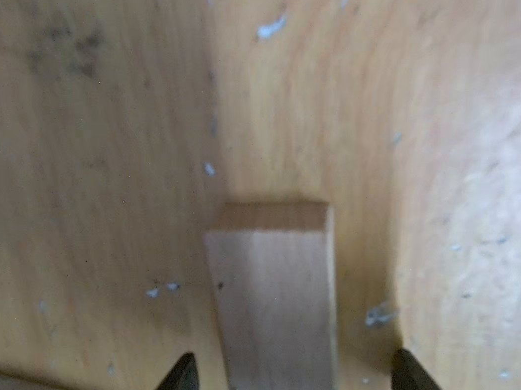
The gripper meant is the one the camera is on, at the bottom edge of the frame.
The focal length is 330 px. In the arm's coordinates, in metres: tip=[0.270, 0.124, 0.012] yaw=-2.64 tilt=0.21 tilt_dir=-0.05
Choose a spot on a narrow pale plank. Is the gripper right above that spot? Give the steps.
Narrow pale plank: pixel (267, 243)
Spot straight below the gripper: (289, 369)
Offset right in the picture ≈ -0.005 m
Offset up in the picture ≈ 0.041 m
Picture right, in the arm's axes = (cos(yaw), sin(yaw)) = (cos(-2.64), sin(-2.64)) = (-0.877, -0.481)
Picture up, in the arm's axes = (-sin(yaw), cos(yaw)) = (0.481, -0.877)
Move = offset right × picture right + offset up × picture up = -0.005 × (-0.877, -0.481) + 0.041 × (0.481, -0.877) = (0.024, -0.034) m
Goal = tip + move = (0.270, 0.124) + (0.024, -0.034) = (0.294, 0.090) m
Distance to move = √(0.024² + (-0.034)²) = 0.042 m
Lined up (within 0.02 m)? 0.042 ≥ 0.02, so no
